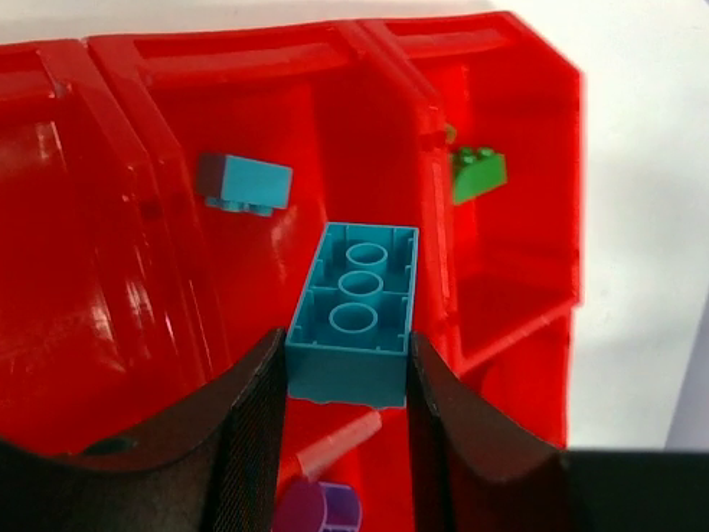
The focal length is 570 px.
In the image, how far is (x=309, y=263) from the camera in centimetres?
31.4

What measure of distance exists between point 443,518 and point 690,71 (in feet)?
2.040

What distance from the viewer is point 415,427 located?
0.113 meters

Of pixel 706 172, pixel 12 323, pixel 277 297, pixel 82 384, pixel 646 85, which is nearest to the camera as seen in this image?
pixel 12 323

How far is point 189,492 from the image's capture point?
65 mm

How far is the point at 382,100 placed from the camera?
25.1cm

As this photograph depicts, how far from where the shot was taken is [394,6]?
313 mm

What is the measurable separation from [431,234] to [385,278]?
94 mm

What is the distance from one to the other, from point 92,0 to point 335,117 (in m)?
0.114

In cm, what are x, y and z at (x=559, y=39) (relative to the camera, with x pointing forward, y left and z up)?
(41.0, -15.1, 16.7)

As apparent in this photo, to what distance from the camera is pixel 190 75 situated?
0.213 metres

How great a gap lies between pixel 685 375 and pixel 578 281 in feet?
1.769

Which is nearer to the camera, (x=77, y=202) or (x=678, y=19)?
(x=77, y=202)

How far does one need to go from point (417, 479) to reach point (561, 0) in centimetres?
39.7

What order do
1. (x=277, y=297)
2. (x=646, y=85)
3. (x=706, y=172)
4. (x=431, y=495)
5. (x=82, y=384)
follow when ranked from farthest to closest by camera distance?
1. (x=706, y=172)
2. (x=646, y=85)
3. (x=277, y=297)
4. (x=82, y=384)
5. (x=431, y=495)

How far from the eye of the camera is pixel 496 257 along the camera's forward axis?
1.263ft

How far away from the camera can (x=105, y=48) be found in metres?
0.199

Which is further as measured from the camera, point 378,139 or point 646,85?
point 646,85

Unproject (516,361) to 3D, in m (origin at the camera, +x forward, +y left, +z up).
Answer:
(0.403, -0.117, -0.069)

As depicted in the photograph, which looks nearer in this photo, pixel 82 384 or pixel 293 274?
pixel 82 384

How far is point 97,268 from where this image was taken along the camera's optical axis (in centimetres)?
24.5

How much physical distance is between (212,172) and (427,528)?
191 millimetres

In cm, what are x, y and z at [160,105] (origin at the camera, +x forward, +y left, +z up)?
(23.9, 8.1, 6.7)
